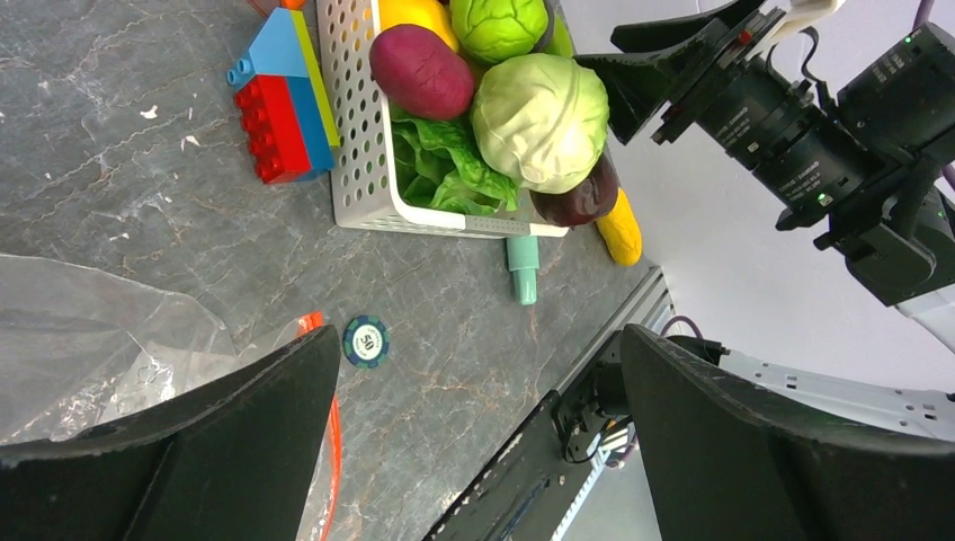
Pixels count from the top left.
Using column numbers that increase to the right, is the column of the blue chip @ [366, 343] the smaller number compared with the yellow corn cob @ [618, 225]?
Yes.

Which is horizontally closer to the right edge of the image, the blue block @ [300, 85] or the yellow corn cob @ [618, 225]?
The yellow corn cob.

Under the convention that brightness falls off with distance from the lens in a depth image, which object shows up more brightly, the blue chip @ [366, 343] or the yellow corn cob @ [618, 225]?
The blue chip.

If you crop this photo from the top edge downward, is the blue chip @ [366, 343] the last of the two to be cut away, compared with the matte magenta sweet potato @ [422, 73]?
Yes.

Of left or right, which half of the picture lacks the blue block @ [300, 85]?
Right.

